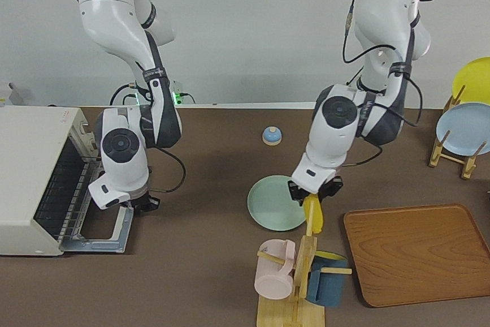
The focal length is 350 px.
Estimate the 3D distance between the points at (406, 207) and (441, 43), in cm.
119.5
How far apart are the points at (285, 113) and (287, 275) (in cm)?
69.6
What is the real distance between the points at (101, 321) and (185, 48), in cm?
134.0
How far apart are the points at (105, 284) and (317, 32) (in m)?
1.429
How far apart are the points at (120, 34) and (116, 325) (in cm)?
65.3
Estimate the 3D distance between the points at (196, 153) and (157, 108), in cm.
36.9
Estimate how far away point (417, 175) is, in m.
1.082
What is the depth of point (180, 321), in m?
0.826
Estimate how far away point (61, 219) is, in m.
0.937
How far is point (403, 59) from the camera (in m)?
0.719
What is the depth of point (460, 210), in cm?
101.2
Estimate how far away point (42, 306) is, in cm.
84.0
